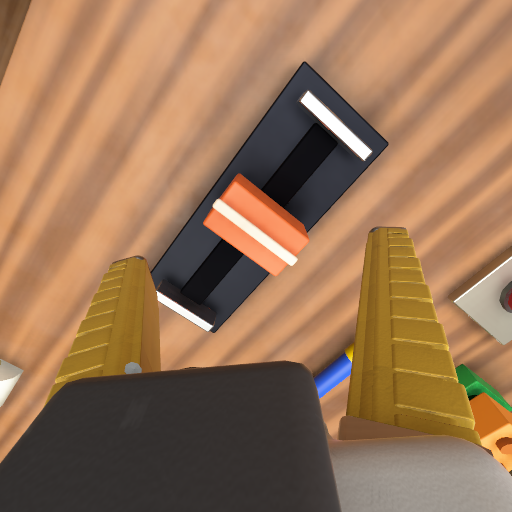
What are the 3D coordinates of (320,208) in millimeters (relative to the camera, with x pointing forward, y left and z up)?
(252, -55, 41)

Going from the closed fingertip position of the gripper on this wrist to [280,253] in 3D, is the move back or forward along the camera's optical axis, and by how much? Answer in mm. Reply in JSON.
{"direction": "forward", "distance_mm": 47}

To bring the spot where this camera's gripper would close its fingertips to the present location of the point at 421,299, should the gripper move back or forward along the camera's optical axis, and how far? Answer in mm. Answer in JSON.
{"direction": "back", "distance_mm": 76}

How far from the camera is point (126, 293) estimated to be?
0.125 metres

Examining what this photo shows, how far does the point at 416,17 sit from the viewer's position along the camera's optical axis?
21.6cm

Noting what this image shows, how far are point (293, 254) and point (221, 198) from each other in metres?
0.067

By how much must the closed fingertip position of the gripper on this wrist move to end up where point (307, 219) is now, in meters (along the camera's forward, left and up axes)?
(0.087, -0.044, 0.036)

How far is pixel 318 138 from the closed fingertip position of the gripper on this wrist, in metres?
0.116

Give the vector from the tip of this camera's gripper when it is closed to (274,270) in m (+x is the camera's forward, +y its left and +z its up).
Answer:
(0.057, -0.014, -0.007)

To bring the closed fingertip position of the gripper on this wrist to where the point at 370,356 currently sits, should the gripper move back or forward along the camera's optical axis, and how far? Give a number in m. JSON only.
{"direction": "back", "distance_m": 0.094}

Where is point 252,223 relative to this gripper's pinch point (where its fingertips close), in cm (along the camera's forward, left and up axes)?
(4.2, 0.3, 2.8)

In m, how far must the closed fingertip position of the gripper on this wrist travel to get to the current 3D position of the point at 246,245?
0.051

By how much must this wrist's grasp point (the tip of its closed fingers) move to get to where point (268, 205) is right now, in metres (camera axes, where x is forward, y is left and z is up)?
(0.041, -0.008, 0.040)

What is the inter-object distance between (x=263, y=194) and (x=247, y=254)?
0.162 feet

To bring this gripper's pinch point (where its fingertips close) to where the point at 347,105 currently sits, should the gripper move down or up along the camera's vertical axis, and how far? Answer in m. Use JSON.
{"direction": "up", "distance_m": 0.116}

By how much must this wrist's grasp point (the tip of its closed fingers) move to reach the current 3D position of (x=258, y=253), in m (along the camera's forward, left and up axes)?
(0.052, -0.001, 0.006)

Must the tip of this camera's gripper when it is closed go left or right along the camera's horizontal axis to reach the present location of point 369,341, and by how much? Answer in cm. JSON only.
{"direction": "right", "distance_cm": 3.1}

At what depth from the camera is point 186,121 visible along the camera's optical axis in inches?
9.81

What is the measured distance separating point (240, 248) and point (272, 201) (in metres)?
0.047

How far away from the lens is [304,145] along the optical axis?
0.734ft
